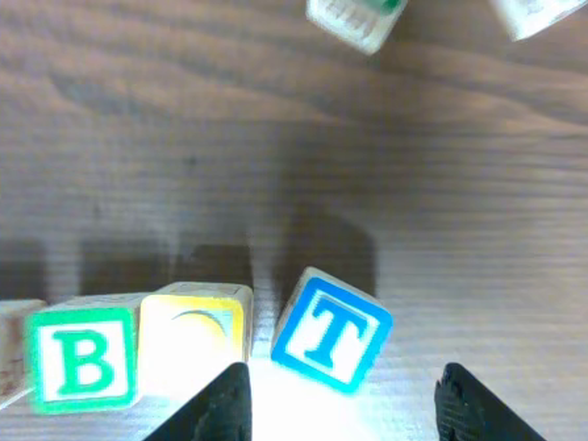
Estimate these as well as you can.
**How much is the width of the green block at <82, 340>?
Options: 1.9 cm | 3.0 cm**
3.0 cm

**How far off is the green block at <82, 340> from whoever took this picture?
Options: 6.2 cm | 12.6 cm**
12.6 cm

